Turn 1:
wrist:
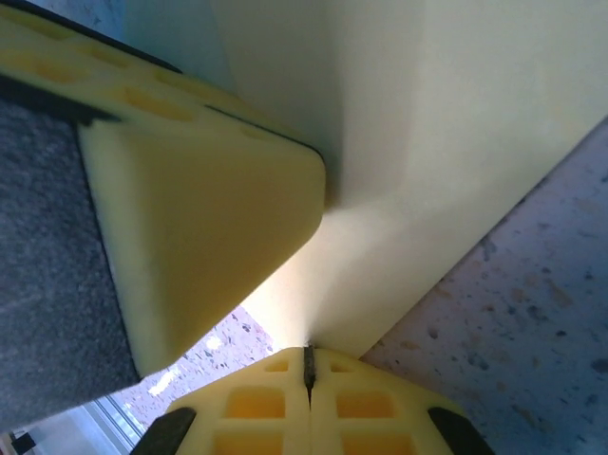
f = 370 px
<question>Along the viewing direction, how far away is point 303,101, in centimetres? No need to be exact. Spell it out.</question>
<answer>seven centimetres</answer>
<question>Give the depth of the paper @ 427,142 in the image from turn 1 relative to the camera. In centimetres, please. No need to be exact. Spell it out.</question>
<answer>six centimetres</answer>
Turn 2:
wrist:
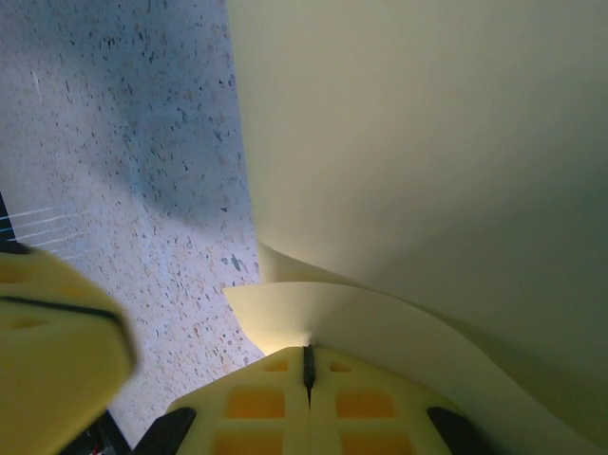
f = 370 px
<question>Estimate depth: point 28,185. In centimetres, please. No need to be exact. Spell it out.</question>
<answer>thirty-two centimetres</answer>
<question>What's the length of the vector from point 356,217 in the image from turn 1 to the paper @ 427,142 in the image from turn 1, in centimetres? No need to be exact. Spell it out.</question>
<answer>two centimetres</answer>
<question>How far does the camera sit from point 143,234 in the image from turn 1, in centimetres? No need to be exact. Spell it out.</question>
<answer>four centimetres</answer>
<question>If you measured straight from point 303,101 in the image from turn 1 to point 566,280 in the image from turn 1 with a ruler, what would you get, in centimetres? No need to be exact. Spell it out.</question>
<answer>five centimetres</answer>
